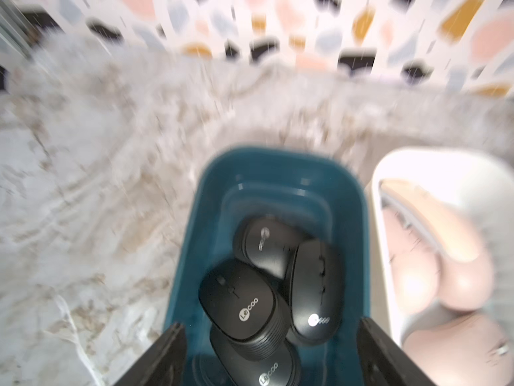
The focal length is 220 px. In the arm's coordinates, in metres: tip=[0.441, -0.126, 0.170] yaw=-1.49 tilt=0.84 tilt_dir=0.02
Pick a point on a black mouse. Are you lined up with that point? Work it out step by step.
Black mouse: at (245, 307)
Going straight down, the gripper lands at: (258, 315)
Error right in the picture ≈ -0.012 m
Error up in the picture ≈ 0.006 m
Picture right, in the arm's axes = (cos(yaw), sin(yaw)) = (cos(-1.49), sin(-1.49)) = (0.081, -0.997)
Picture up, in the arm's axes = (-sin(yaw), cos(yaw)) = (0.997, 0.081)
Move = error right × picture right + error up × picture up = -0.012 × (0.081, -0.997) + 0.006 × (0.997, 0.081) = (0.005, 0.012) m
Target = tip + move = (0.441, -0.126) + (0.005, 0.012) = (0.446, -0.114) m
Distance to move = √(0.005² + 0.012²) = 0.013 m
Lined up (within 0.02 m)? 0.013 < 0.02, so yes
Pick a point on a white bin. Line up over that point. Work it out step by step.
White bin: at (468, 179)
Going straight down, the gripper lands at: (258, 315)
Error right in the picture ≈ 0.233 m
Error up in the picture ≈ 0.129 m
Picture right, in the arm's axes = (cos(yaw), sin(yaw)) = (cos(-1.49), sin(-1.49)) = (0.081, -0.997)
Picture up, in the arm's axes = (-sin(yaw), cos(yaw)) = (0.997, 0.081)
Move = error right × picture right + error up × picture up = 0.233 × (0.081, -0.997) + 0.129 × (0.997, 0.081) = (0.147, -0.222) m
Target = tip + move = (0.441, -0.126) + (0.147, -0.222) = (0.588, -0.348) m
Distance to move = √(0.147² + (-0.222)²) = 0.266 m
Already lined up (within 0.02 m)? 0.266 ≥ 0.02, so no
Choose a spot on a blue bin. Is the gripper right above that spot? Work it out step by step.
Blue bin: at (298, 187)
Going straight down, the gripper lands at: (258, 315)
Error right in the picture ≈ 0.048 m
Error up in the picture ≈ 0.130 m
Picture right, in the arm's axes = (cos(yaw), sin(yaw)) = (cos(-1.49), sin(-1.49)) = (0.081, -0.997)
Picture up, in the arm's axes = (-sin(yaw), cos(yaw)) = (0.997, 0.081)
Move = error right × picture right + error up × picture up = 0.048 × (0.081, -0.997) + 0.130 × (0.997, 0.081) = (0.133, -0.037) m
Target = tip + move = (0.441, -0.126) + (0.133, -0.037) = (0.574, -0.163) m
Distance to move = √(0.133² + (-0.037)²) = 0.138 m
Lined up (within 0.02 m)? 0.138 ≥ 0.02, so no
